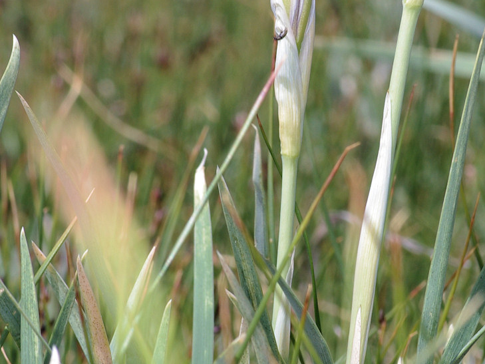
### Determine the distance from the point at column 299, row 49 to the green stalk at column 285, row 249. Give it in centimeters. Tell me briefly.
6.9 cm

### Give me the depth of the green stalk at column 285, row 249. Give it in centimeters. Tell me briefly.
38.7 cm, roughly.

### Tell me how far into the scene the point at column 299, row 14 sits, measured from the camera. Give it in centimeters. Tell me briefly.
Looks like 39.4 cm.

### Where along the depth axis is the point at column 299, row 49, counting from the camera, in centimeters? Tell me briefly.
39.9 cm, roughly.

